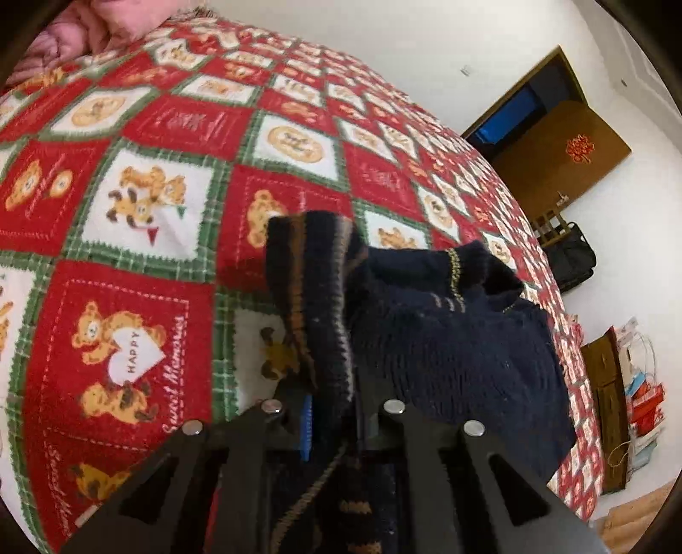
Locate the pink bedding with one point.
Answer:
[64, 30]

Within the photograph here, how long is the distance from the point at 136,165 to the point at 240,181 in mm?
76

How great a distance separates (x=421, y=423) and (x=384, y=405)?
0.014m

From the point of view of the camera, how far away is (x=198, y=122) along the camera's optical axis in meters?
0.160

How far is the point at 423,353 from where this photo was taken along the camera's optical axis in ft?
0.482

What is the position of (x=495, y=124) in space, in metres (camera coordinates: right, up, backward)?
(2.681, 2.760, -3.042)

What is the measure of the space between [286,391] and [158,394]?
0.058m

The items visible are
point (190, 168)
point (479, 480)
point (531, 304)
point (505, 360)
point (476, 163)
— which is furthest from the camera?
point (476, 163)

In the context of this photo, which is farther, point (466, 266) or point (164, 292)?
point (466, 266)

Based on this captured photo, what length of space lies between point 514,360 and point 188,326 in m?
0.288

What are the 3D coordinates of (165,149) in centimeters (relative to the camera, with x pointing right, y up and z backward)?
(-11.7, 9.8, -13.4)

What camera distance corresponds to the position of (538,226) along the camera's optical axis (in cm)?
187.9

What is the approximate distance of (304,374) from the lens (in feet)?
0.306

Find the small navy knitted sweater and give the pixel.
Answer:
(448, 341)

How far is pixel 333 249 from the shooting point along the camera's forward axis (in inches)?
3.89

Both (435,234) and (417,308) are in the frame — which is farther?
(435,234)

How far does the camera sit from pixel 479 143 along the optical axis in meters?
3.440

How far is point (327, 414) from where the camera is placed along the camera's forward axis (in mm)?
87

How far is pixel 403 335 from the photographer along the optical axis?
5.77 inches
